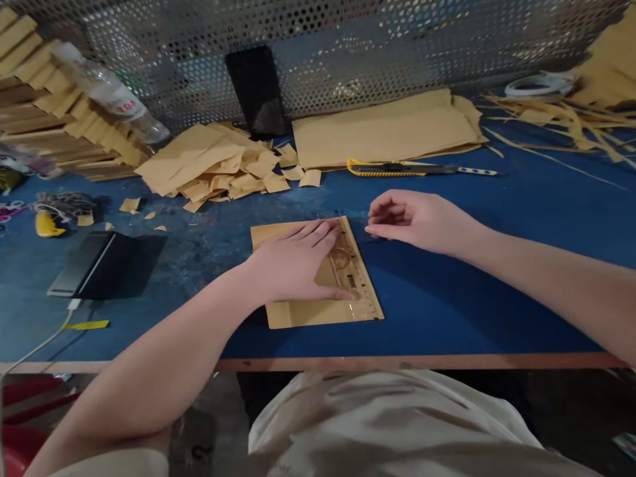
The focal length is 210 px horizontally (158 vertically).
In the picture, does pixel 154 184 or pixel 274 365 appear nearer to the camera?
pixel 274 365

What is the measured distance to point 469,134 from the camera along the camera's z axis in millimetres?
385

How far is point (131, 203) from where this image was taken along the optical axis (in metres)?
0.371

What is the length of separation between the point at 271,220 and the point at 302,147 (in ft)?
0.686

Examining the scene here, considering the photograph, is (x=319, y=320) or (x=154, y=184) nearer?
(x=319, y=320)

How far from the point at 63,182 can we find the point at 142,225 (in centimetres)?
33.7

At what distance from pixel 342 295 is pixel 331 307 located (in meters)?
0.025

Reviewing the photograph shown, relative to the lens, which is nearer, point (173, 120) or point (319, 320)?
point (319, 320)

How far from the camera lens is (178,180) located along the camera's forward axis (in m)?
0.353

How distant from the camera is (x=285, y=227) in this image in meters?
0.305

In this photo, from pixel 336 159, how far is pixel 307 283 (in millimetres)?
291

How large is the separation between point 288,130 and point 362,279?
1.396 feet

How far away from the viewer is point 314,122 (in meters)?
0.444

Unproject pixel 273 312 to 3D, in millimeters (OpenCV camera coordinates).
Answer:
(-56, 123, 257)

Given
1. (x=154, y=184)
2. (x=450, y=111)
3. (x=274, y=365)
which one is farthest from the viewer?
(x=450, y=111)

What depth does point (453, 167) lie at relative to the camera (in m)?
0.362

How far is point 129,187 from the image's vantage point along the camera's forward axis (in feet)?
1.338

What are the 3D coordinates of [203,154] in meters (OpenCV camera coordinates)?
(-0.217, -0.211, 0.377)

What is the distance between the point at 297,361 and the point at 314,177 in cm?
34.9

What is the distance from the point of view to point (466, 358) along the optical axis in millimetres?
236

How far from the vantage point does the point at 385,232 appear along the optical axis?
0.262 metres

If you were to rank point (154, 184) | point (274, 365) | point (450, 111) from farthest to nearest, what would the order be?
point (450, 111), point (154, 184), point (274, 365)

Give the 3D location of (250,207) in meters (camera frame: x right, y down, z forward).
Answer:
(-0.119, -0.069, 0.354)
